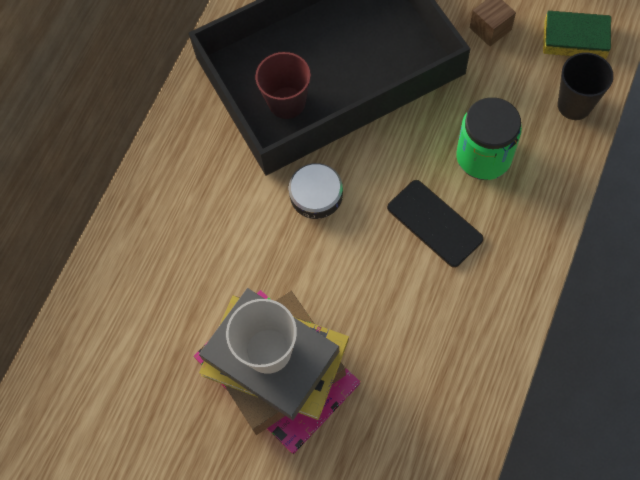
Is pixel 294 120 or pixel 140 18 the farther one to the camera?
pixel 140 18

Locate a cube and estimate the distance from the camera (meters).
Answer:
[492,20], 1.506 meters

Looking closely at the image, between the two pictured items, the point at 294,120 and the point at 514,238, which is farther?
the point at 294,120

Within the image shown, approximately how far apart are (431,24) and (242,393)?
2.305 feet

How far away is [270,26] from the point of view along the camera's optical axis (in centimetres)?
157.9

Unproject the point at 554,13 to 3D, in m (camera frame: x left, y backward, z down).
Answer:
(-0.394, -1.530, -0.381)

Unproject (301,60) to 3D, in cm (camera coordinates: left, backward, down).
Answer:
(3.0, -145.2, -28.6)

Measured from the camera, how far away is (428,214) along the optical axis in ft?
4.68

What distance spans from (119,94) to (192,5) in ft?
1.09

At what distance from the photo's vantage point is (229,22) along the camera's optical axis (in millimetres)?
1515

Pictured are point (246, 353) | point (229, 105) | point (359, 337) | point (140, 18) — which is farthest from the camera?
point (140, 18)

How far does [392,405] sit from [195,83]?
63.7 cm

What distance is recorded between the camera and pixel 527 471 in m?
1.94

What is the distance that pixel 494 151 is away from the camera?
4.465 ft

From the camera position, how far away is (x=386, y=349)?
1.36m

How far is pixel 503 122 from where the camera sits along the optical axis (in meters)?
1.36

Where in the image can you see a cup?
(583, 80)

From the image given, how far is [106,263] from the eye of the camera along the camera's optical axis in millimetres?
1431

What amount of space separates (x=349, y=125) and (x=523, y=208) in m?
0.31
